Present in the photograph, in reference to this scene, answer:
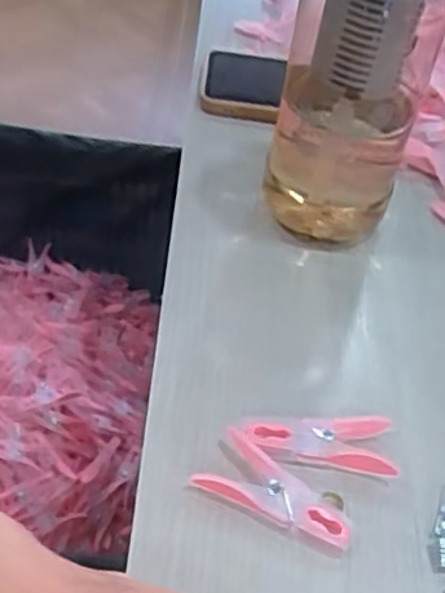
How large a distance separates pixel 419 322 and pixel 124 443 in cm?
56.4

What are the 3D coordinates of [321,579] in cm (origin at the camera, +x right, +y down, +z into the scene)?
(4.6, 13.2, 33.4)

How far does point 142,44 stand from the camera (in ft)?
7.14

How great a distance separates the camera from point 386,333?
0.46 meters

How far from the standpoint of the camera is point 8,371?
3.162 feet

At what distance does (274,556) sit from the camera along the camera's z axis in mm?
340

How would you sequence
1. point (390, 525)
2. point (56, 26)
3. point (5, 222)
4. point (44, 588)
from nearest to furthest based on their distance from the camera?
1. point (44, 588)
2. point (390, 525)
3. point (5, 222)
4. point (56, 26)

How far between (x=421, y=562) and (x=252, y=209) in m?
0.27

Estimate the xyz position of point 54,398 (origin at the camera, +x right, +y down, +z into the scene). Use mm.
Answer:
(-208, 130, 942)

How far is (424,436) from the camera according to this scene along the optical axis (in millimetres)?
397

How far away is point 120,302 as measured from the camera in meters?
1.22

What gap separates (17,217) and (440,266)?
878 millimetres

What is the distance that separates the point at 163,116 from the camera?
188.1 centimetres

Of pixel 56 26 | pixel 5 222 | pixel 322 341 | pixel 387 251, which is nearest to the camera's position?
pixel 322 341

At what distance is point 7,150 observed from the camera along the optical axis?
1.15 meters

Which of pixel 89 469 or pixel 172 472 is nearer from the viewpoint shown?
pixel 172 472

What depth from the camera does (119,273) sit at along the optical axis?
128.6cm

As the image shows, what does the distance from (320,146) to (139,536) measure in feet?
0.97

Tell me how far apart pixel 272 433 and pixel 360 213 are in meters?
0.19

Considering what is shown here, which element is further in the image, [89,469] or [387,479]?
[89,469]

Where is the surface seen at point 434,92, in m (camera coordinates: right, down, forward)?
(0.168, -0.158, 0.622)

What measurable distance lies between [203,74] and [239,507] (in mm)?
396

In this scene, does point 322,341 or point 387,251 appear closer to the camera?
point 322,341
